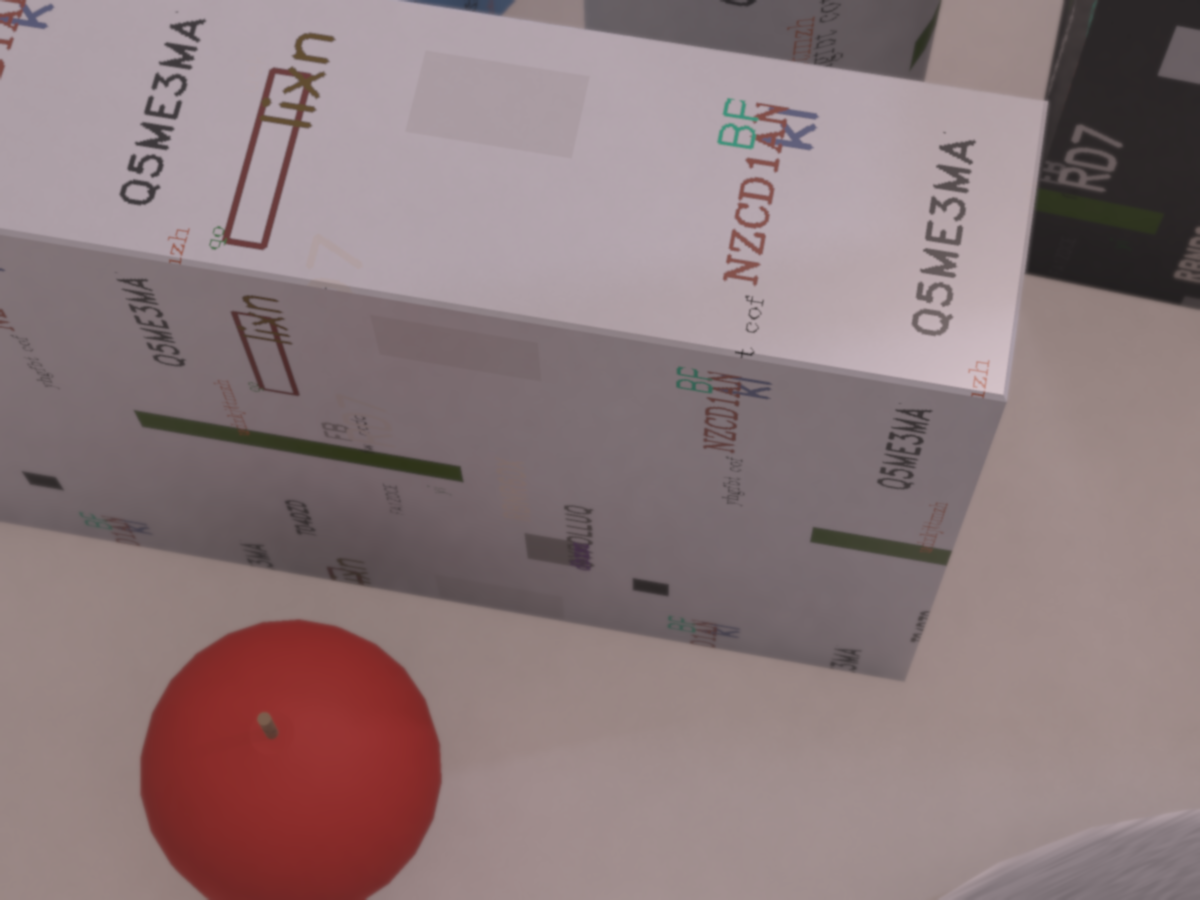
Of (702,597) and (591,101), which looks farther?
(702,597)

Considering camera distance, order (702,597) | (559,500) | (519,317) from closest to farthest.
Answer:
(519,317) → (559,500) → (702,597)

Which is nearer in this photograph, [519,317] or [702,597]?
[519,317]

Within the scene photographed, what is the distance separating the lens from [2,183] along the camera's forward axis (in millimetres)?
384

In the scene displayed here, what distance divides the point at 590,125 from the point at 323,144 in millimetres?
44

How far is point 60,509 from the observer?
0.510 metres

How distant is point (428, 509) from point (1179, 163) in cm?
17.0

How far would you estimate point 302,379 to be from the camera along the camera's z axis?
414 millimetres

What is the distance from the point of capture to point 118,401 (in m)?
0.442

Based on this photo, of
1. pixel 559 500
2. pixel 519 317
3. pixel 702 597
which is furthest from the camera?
pixel 702 597

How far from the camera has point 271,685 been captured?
45.6 cm

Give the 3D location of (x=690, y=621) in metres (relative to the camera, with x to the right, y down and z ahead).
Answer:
(0.019, 0.036, 0.499)

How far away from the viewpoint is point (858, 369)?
36.9 cm

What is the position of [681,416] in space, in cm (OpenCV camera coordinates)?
(1.4, -0.6, 39.8)

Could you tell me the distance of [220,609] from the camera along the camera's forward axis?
1.705 ft

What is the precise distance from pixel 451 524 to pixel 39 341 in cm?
9.2

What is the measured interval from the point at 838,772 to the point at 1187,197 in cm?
14.2

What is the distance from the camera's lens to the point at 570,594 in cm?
49.8

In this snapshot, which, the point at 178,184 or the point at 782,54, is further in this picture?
the point at 782,54

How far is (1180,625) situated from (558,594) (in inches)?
5.36

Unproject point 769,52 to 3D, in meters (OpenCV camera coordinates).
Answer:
(0.033, -0.077, 0.457)

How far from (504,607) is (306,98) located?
15.9cm

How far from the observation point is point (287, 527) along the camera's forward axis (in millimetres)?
492
